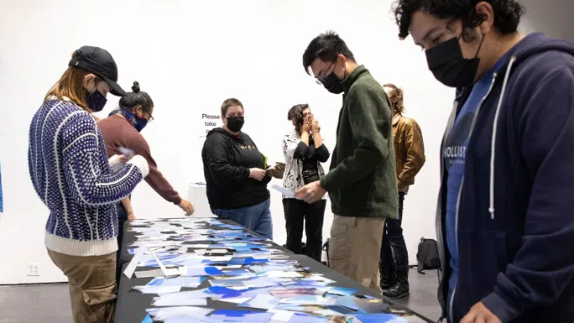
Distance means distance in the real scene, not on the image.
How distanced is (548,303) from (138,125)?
2.01 m

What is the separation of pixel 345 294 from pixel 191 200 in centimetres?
299

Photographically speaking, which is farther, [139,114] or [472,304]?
[139,114]

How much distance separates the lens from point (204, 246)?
70.5 inches

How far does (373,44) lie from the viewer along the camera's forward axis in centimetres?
468

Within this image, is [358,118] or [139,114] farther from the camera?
[139,114]

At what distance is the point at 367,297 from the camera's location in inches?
44.7

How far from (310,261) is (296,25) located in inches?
132

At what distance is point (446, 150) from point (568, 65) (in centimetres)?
30

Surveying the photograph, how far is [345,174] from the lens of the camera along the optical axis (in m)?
1.85

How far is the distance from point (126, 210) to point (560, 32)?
4.72m

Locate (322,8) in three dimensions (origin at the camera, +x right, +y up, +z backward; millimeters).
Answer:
(318, 1383, -4567)

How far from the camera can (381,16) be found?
15.4 feet

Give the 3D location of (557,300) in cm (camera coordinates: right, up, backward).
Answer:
(45, -23, -86)

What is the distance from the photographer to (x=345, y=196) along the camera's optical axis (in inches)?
77.7

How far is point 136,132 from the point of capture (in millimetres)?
2223

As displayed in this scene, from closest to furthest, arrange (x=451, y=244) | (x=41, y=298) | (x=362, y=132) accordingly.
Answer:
1. (x=451, y=244)
2. (x=362, y=132)
3. (x=41, y=298)

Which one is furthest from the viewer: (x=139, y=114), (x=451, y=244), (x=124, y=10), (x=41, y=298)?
(x=124, y=10)

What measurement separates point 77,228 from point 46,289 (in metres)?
2.66

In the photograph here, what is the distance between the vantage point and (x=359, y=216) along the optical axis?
195 centimetres

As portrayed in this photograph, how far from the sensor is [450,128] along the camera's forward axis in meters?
1.09

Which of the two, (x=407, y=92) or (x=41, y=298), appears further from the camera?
(x=407, y=92)

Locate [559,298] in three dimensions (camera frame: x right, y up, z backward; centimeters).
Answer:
(46, -23, -86)
